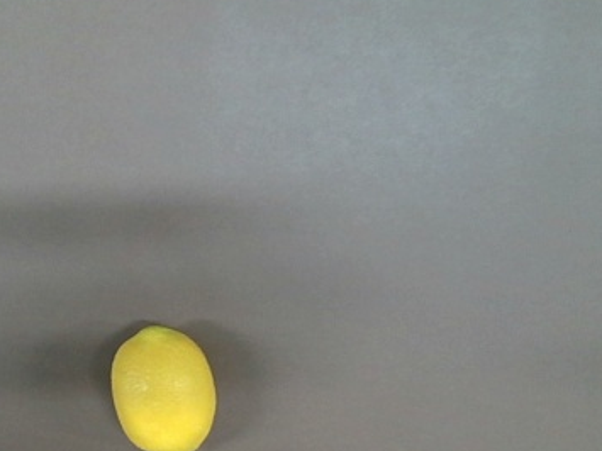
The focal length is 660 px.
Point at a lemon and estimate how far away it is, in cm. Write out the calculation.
Location: (161, 389)
Edges: (111, 392), (216, 392)
Apparent size = 216 - 111 = 105 px
True size: about 6.1 cm
Depth = focal length * true size / apparent size = 660 * 6.1 / 105 = 38.3 cm
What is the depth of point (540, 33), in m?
0.39
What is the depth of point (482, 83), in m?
0.40
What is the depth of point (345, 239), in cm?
42.2
